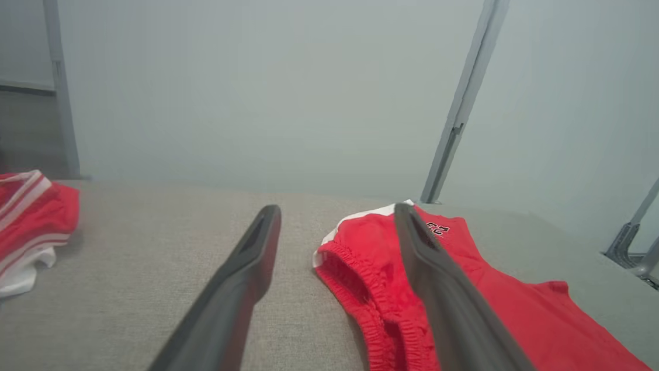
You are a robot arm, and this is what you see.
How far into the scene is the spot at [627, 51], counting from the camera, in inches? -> 30.8 in
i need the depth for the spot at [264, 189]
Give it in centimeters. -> 81.0 cm
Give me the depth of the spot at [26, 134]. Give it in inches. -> 61.5 in
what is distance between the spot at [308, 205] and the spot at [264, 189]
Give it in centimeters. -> 36.7 cm
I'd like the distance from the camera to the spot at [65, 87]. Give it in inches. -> 25.1 in
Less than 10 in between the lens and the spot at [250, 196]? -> No
